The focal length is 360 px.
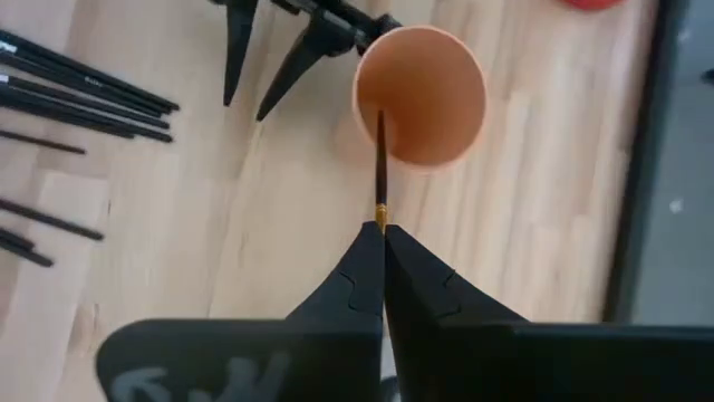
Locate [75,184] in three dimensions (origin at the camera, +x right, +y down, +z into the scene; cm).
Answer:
(-20.6, -1.3, 26.5)

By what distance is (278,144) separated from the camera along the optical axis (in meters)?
0.300

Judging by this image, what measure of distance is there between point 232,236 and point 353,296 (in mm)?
248

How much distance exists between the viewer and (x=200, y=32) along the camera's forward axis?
0.285 metres

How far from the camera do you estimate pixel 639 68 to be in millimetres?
390

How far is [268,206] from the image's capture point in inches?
11.77

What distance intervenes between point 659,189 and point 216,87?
0.457 meters

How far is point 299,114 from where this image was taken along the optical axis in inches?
11.98

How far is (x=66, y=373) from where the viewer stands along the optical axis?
0.265 meters

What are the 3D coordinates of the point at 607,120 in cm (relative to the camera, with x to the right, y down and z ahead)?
(26.9, -8.7, 38.1)

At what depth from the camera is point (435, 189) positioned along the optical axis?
0.335 metres

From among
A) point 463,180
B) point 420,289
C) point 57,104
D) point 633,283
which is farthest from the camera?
point 633,283

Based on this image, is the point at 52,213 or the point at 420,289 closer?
the point at 420,289

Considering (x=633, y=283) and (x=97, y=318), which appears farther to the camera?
(x=633, y=283)

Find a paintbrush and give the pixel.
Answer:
(379, 168)

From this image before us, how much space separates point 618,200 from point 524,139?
133 millimetres

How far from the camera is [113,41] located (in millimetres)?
270

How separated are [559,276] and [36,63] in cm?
48.5
